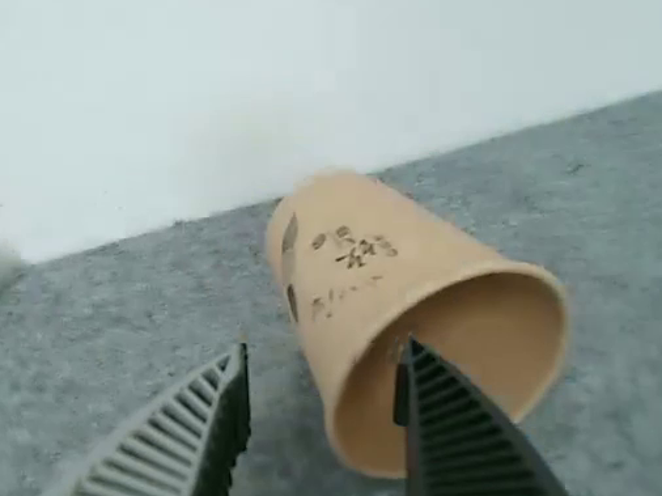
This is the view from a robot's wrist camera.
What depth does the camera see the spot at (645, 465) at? 0.199 m
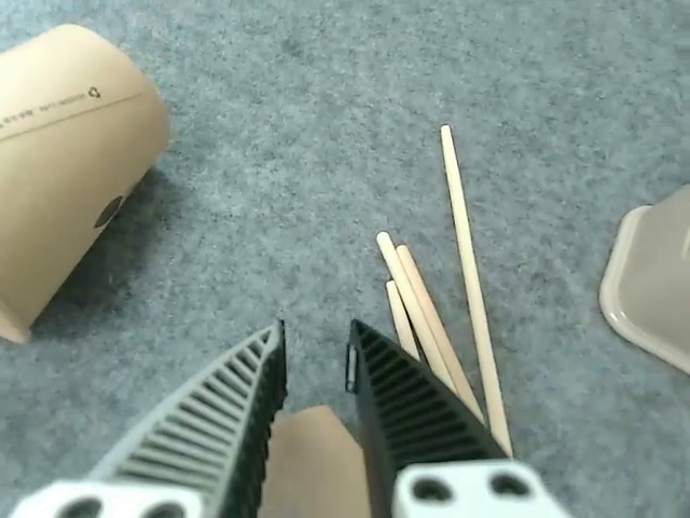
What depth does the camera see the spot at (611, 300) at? 0.218 m
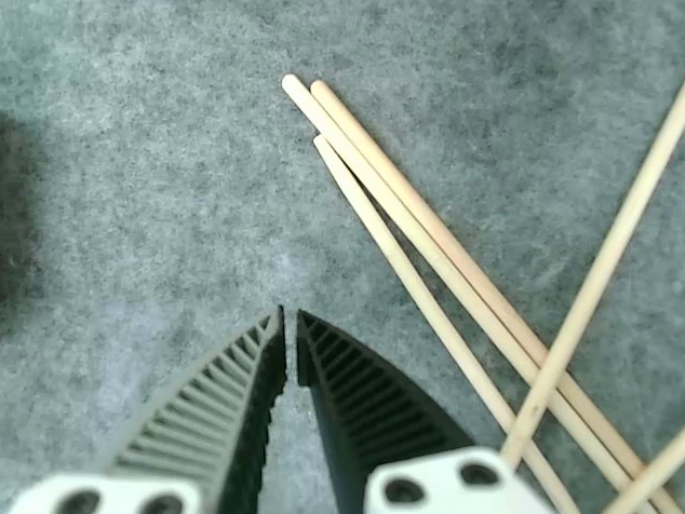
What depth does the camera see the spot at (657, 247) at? 0.145 m
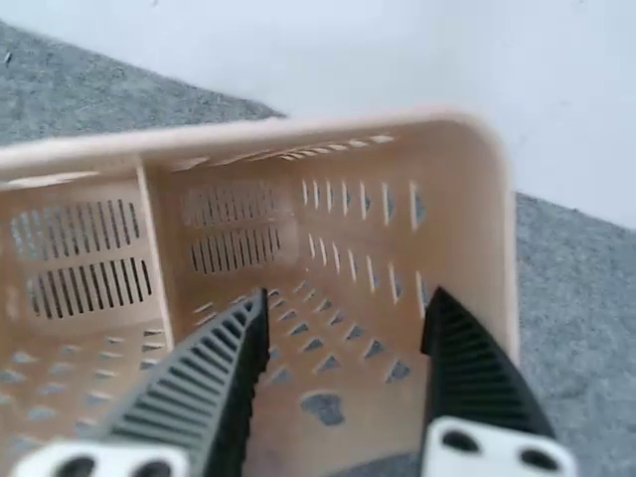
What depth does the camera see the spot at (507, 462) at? 0.071 m
